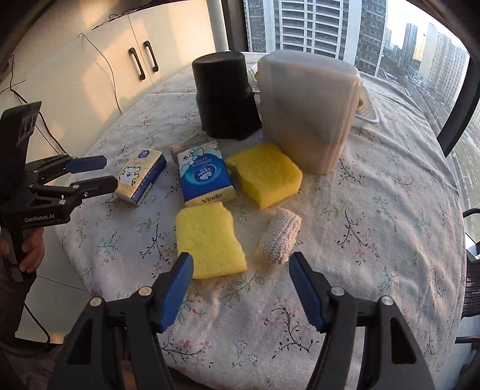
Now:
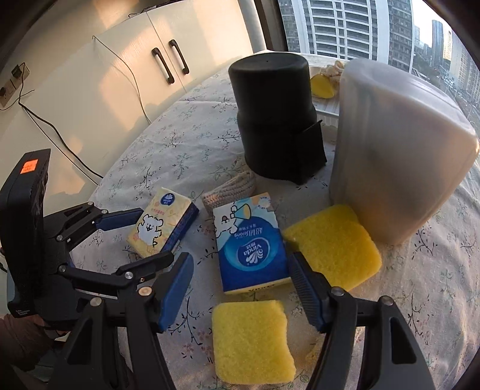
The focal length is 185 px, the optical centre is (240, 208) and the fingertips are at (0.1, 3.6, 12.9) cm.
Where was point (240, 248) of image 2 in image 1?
[195, 172]
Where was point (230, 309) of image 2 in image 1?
[189, 212]
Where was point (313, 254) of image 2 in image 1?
[246, 169]
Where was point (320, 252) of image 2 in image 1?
[252, 168]
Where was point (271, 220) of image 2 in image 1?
[217, 155]
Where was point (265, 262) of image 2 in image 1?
[213, 177]
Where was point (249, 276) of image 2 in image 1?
[202, 188]
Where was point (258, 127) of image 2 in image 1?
[210, 99]
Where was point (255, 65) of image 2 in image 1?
[209, 59]
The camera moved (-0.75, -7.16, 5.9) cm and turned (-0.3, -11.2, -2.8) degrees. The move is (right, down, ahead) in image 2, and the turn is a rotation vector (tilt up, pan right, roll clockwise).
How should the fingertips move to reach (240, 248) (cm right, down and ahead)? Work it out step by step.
Same point in image 1: (195, 172)
Lens distortion: small
Without the rotation = (195, 172) rotated by (0.3, 11.2, 2.8) degrees = (234, 171)
Disparity in y = 171 − 248 = -77 px
Pixels from centre = 171 − 208 = -37 px
Depth = (focal length × move down − pixels from centre × move ahead) / disparity = (185 × (-7.16) − (-37) × 5.9) / (-77) = (-1324.6 − (-218.3)) / (-77) = -1106.3 / (-77) = 14.4 cm
Right of the camera = (x − centre x) × depth / focal length = (240 − 240) × 14.4 / 185 = 0.0 cm
Down from the camera = (y − centre y) × depth / focal length = (248 − 208) × 14.4 / 185 = 3.1 cm
Offset = (right, down, depth) − fingertips = (0.0, 3.1, 14.4) − (0.1, 3.6, 12.9) = (-0.1, -0.5, 1.5) cm
Is that point where the fingertips would close? maybe
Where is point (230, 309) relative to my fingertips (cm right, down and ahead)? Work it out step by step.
Same point in image 1: (189, 212)
Lens distortion: too large to triangulate
Depth by eye ≈ 11.7 cm
Right of the camera ≈ -0.7 cm
Down from the camera ≈ 7.2 cm
Offset = (right, down, depth) − fingertips = (-0.7, 7.2, 11.7) − (0.1, 3.6, 12.9) = (-0.8, 3.6, -1.2) cm
Is that point where the fingertips would close? no
